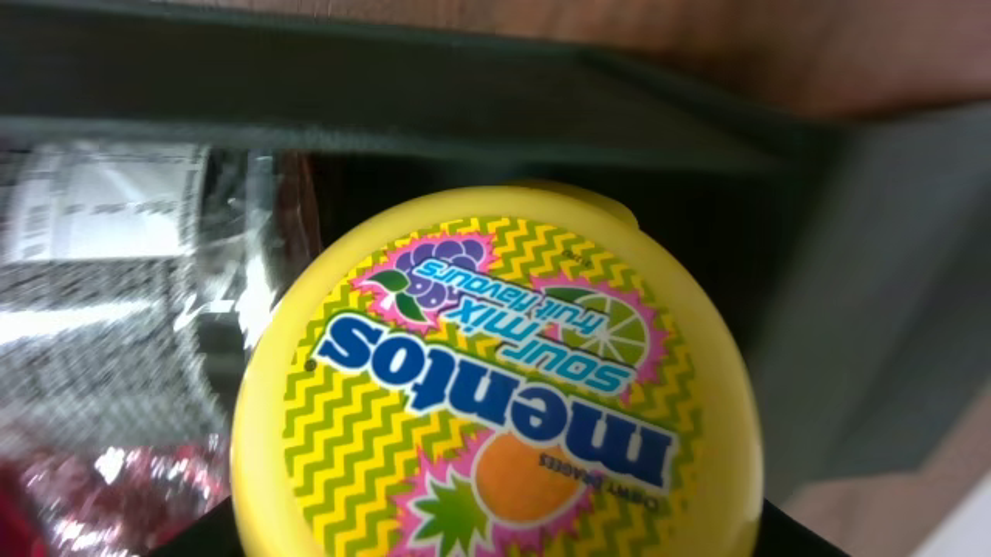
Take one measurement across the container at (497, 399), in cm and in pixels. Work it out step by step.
Real span: about 6.5 cm
Edges: (248, 370), (744, 370)
Span in pixels = 744 - 248 = 496 px
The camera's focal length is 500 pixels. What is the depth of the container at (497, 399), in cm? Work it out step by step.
Distance from the camera = focal length * real span / span in pixels = 500 * 6.5 / 496 = 6.6 cm
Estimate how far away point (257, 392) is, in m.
0.064
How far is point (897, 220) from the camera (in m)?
0.181
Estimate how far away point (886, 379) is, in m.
0.238
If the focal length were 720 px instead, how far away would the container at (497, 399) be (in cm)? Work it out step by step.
Distance from the camera = focal length * real span / span in pixels = 720 * 6.5 / 496 = 9.4 cm
